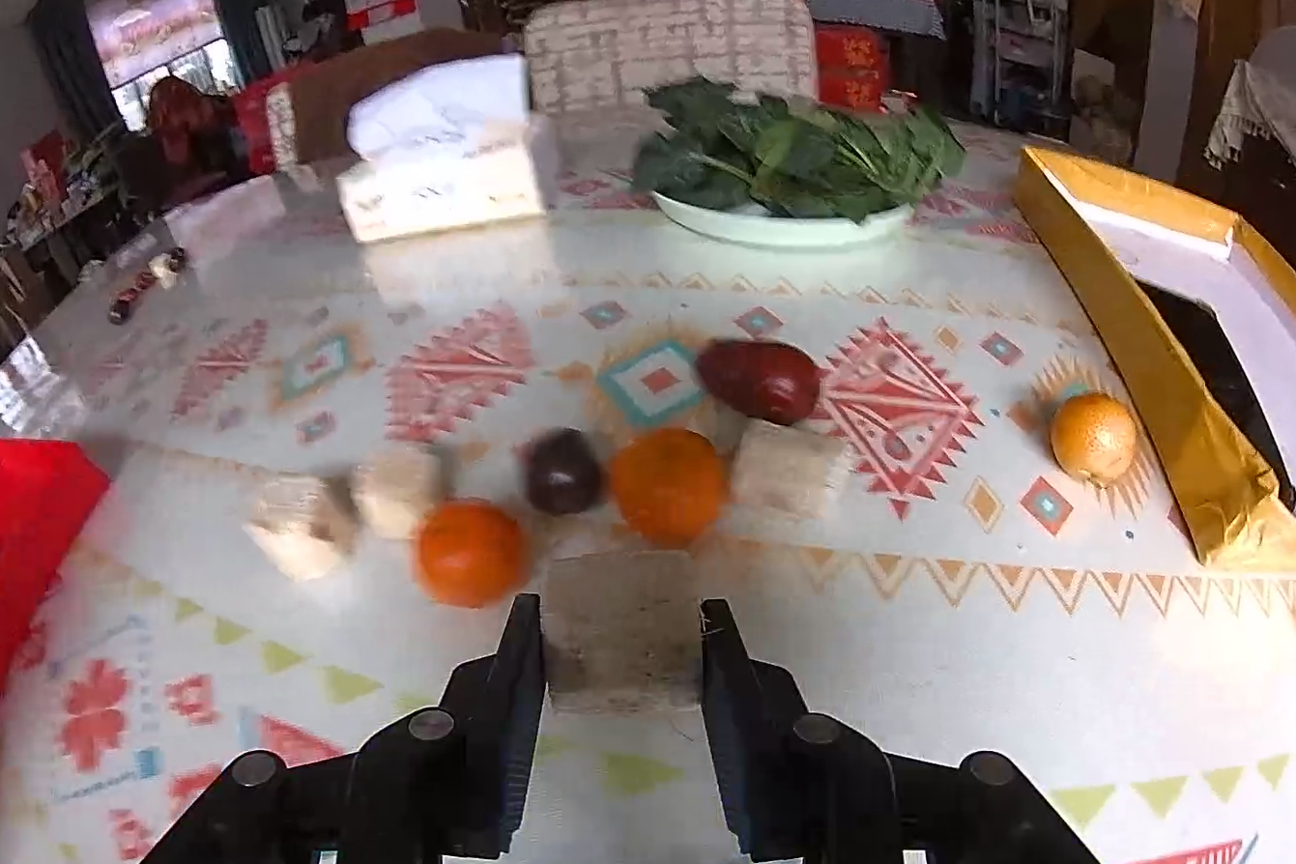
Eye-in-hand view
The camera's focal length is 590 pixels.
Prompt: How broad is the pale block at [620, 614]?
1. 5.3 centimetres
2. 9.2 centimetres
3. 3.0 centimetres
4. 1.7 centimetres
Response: 3.

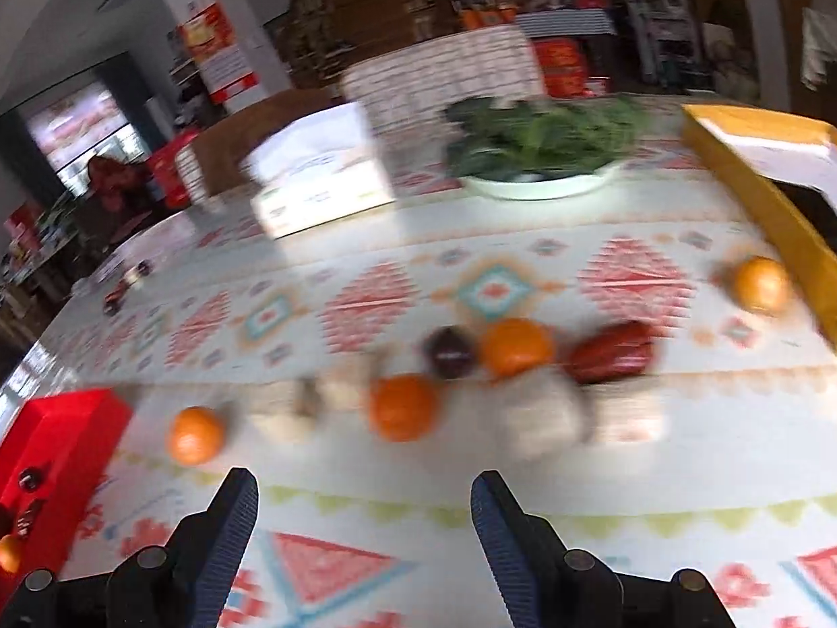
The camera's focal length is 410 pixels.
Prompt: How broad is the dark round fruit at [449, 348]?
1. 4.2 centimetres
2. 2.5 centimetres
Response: 2.

